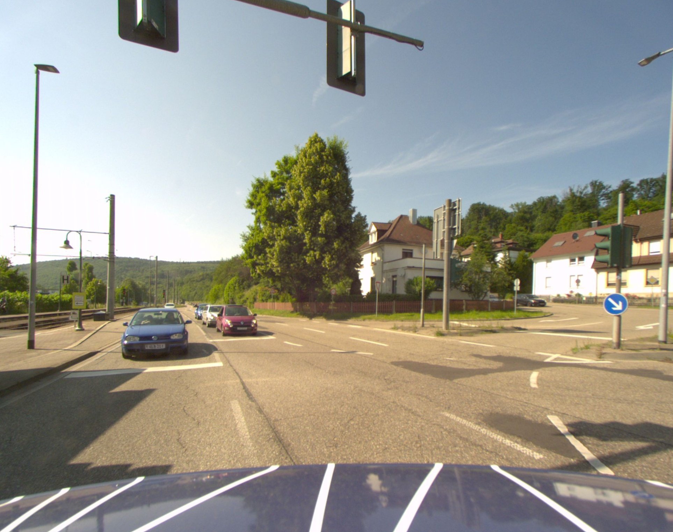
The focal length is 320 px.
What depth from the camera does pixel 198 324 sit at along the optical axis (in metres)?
23.8

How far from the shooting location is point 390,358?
9225 mm

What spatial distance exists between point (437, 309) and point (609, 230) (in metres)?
33.1

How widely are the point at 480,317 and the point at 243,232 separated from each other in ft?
74.5

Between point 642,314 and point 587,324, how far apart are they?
12.6 m

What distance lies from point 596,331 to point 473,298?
16.6 metres

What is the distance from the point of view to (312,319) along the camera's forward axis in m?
28.0

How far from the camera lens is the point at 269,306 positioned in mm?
41783

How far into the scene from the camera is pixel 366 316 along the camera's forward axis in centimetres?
2590

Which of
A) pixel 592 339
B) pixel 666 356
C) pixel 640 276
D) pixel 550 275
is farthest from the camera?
pixel 550 275

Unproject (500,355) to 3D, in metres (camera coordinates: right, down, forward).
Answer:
(5.07, 2.78, 9.67)

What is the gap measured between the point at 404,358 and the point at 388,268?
2581 cm

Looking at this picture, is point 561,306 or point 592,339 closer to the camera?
point 592,339

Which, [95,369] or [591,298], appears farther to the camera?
[591,298]

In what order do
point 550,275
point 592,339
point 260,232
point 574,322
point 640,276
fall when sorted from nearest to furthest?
point 592,339 → point 574,322 → point 260,232 → point 640,276 → point 550,275

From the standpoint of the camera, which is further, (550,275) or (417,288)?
(550,275)

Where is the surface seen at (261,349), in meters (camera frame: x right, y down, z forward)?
(-2.72, 3.02, 11.20)

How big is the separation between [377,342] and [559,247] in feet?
152

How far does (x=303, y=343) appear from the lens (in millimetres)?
12781

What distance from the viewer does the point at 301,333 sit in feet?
55.5

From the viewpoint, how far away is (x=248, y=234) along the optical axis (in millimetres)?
32561

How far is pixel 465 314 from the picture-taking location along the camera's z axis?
2624 centimetres

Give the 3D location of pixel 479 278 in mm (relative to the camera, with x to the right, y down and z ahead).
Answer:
(14824, 1380, 33487)
